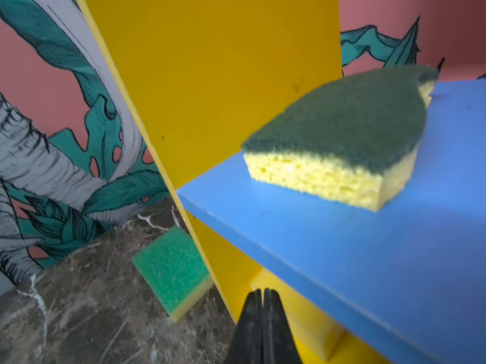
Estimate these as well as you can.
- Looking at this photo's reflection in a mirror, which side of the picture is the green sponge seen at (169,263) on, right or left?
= right
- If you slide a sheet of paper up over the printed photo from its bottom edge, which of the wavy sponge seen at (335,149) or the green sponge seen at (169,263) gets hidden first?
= the green sponge
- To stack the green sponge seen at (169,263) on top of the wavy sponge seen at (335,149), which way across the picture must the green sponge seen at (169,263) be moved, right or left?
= right
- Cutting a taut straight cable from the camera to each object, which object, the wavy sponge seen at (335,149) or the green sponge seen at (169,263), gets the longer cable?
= the green sponge
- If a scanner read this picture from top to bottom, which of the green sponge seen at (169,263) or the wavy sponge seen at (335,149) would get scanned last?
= the green sponge
